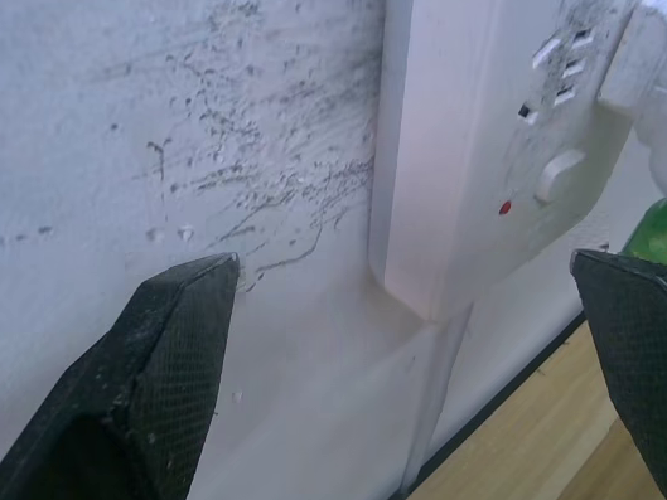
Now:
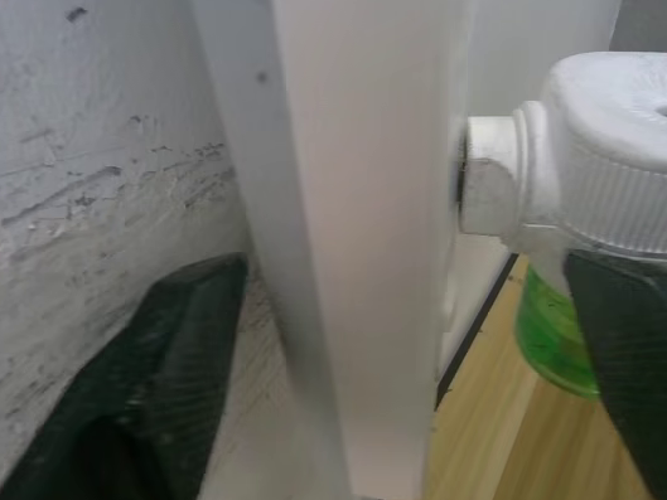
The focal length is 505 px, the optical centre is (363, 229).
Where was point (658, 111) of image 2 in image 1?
out of view
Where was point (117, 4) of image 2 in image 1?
out of view
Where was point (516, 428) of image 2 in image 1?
hidden
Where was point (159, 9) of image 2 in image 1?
out of view
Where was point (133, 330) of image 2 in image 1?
on the gripper
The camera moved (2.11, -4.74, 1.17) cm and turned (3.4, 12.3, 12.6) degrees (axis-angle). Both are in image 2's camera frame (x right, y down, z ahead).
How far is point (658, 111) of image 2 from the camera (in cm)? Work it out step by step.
In image 1: out of view, so can't triangulate
Depth ≈ 9.6 cm
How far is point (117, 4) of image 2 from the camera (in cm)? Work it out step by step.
In image 1: out of view, so can't triangulate
Depth ≈ 6.5 cm
